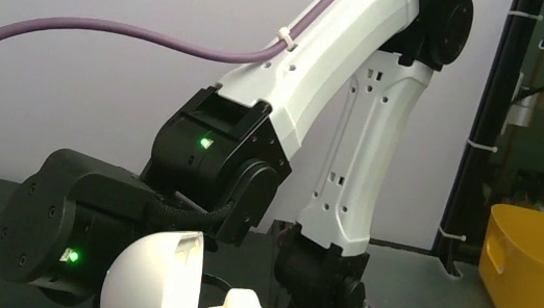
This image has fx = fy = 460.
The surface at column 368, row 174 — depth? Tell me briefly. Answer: 43.1cm from the camera.
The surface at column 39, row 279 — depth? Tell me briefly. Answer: 20.9cm from the camera.
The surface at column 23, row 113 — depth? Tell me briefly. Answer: 74.0cm from the camera.
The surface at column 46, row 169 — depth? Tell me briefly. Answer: 23.0cm from the camera.
